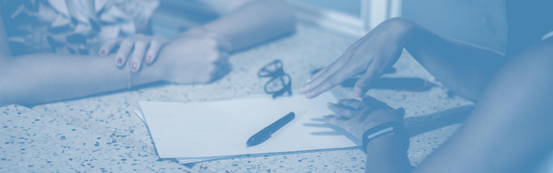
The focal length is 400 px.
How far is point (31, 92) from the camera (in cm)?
93.7
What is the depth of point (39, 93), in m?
0.947
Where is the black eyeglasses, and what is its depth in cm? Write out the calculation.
Location: (276, 79)
Endpoints: (267, 64), (288, 95)
Size in pixels = sqrt((288 - 267)**2 + (95 - 64)**2) = 37 px
Real size ~ 10.1 cm
Depth = focal length * real size / size in pixels = 400 * 10.1 / 37 = 109.2 cm
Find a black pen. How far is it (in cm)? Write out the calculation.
Location: (269, 130)
Endpoints: (247, 144), (295, 114)
Size in pixels = sqrt((295 - 247)**2 + (144 - 114)**2) = 57 px
Real size ~ 11.2 cm
Depth = focal length * real size / size in pixels = 400 * 11.2 / 57 = 78.6 cm
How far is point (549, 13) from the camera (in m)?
0.744
